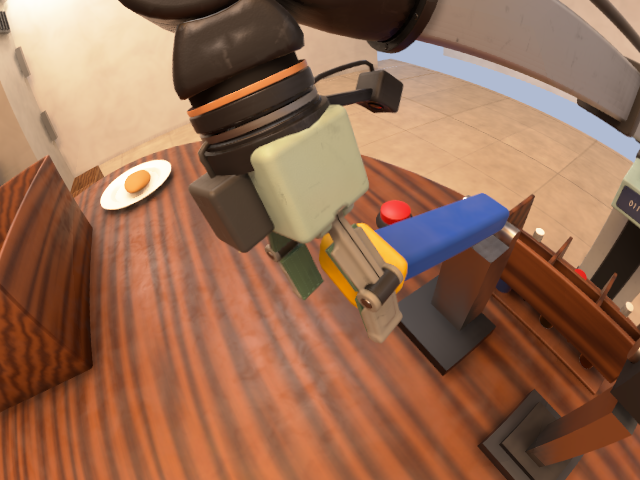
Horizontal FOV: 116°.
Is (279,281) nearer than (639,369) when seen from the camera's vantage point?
No

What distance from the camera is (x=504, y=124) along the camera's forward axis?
2.637 m

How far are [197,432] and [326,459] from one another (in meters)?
0.185

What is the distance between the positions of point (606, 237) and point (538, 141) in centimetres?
212.7

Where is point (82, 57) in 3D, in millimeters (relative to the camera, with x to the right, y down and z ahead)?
(-2522, -1938, 2270)

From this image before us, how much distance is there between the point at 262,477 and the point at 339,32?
0.454m

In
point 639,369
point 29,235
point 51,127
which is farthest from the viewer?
point 51,127

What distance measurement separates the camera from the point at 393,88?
186 millimetres

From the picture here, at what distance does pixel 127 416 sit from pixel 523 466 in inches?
22.18

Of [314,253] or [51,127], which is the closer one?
[314,253]

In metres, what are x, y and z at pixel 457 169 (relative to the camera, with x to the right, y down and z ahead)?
(1.008, -0.517, 2.121)

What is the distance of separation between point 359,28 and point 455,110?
3.364 meters

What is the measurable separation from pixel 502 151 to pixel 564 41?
2612mm

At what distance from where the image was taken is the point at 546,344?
38.4 cm

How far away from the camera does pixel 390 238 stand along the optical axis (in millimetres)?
237

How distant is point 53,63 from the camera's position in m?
2.100

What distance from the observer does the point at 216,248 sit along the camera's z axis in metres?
0.628

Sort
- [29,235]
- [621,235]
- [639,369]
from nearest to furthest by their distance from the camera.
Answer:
1. [639,369]
2. [29,235]
3. [621,235]

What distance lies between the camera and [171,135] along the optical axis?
3252 millimetres

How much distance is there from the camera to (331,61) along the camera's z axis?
3900 mm

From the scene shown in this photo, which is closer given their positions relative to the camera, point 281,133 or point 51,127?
point 281,133

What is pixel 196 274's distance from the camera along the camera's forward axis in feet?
1.910

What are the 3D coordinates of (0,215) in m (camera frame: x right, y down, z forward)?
(-0.872, -0.067, 0.541)
